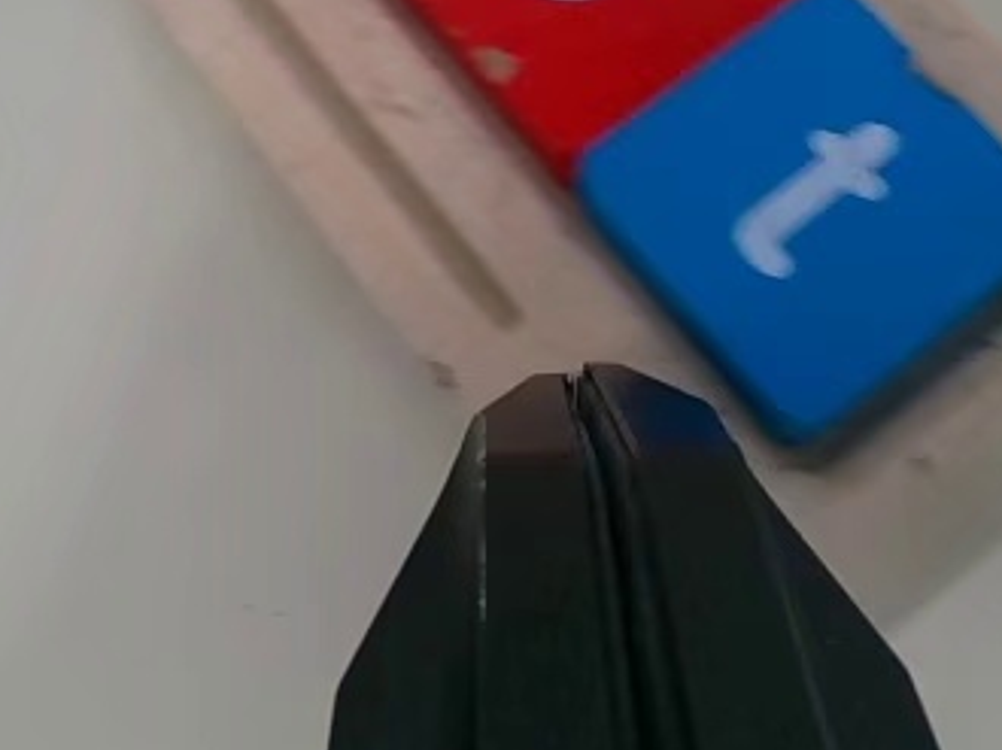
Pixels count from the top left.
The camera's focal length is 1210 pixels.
Operator: For my lab report, what is the width of the blue block at 821,214?
Robot: 32 mm
Operator: What's the depth of the blue block at 821,214 in this frame?
Robot: 108 mm
